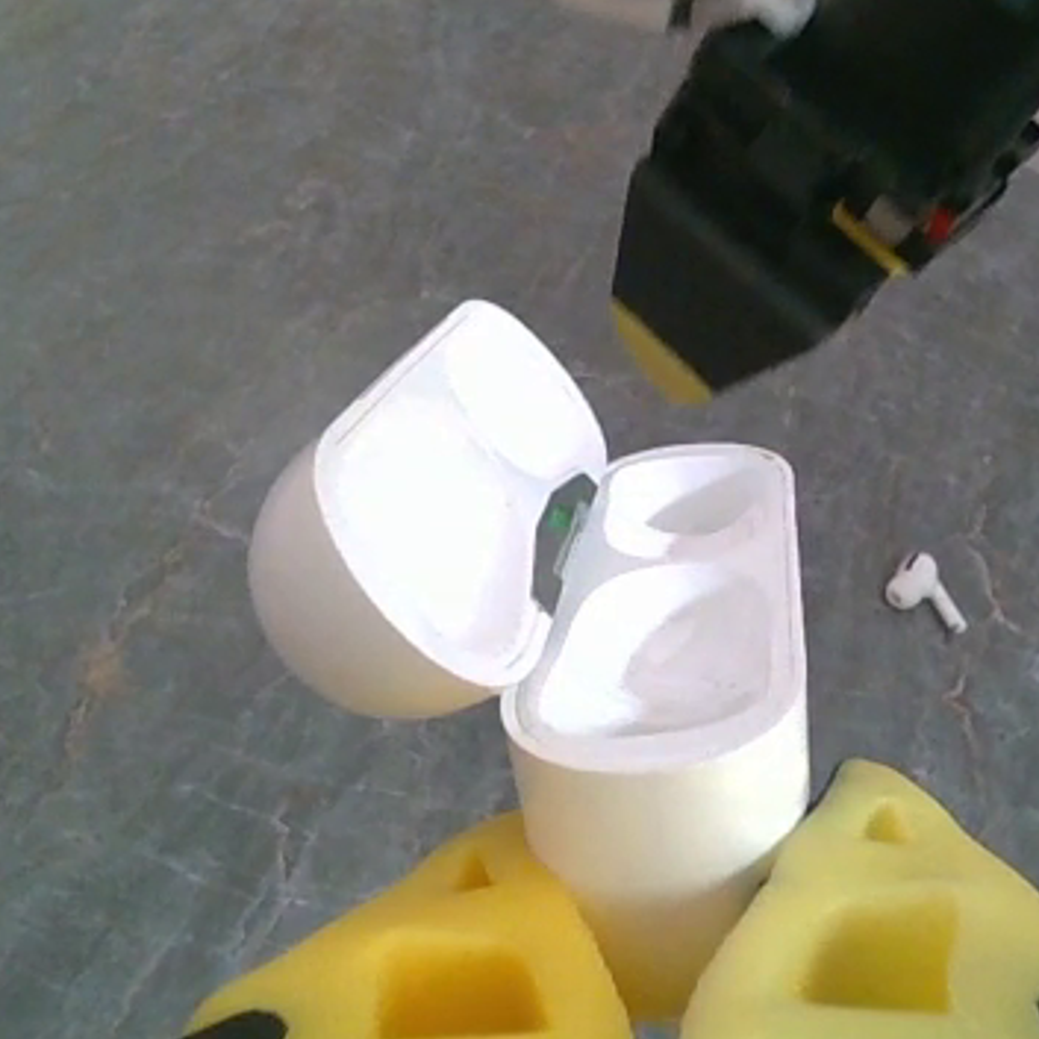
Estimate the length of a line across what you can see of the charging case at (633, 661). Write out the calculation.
Actual span ~ 4.4 cm
Edges: (366, 394), (795, 823)
Span in pixels = sqrt((795 - 366)**2 + (823 - 394)**2) = 607 px
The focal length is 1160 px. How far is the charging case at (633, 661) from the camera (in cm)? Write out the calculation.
Distance from the camera = focal length * actual span / span in pixels = 1160 * 4.4 / 607 = 8.4 cm
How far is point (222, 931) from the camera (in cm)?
30.1
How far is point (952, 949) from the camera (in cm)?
6.8
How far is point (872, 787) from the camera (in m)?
0.086
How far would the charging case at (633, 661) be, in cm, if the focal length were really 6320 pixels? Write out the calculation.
Distance from the camera = focal length * actual span / span in pixels = 6320 * 4.4 / 607 = 45.8 cm
